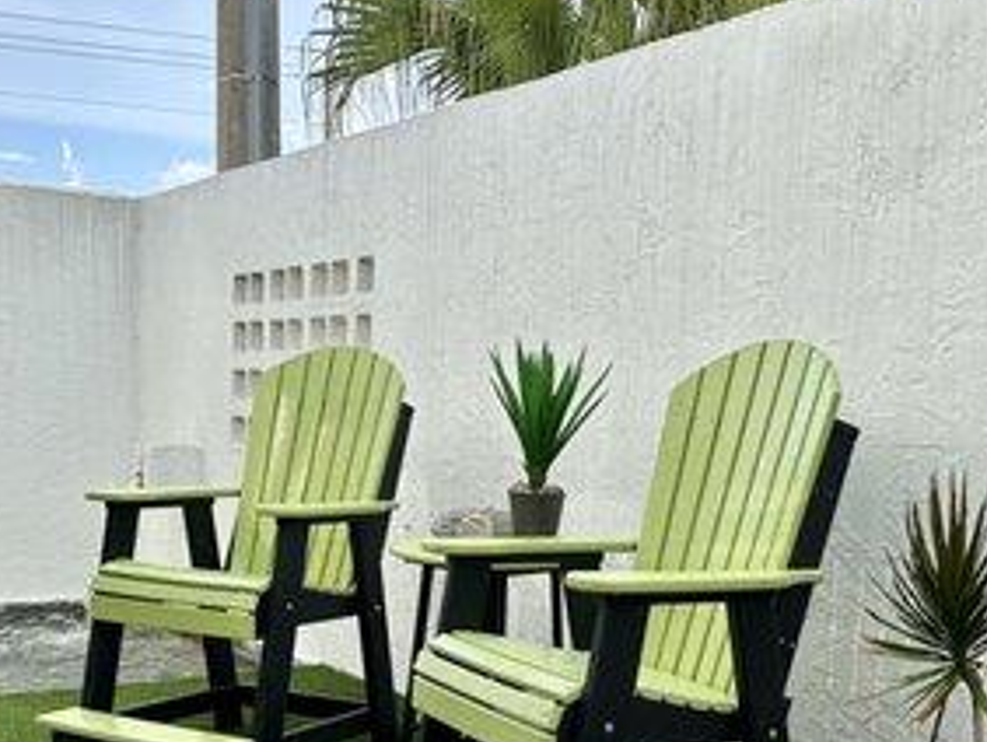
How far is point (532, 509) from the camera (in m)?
3.215
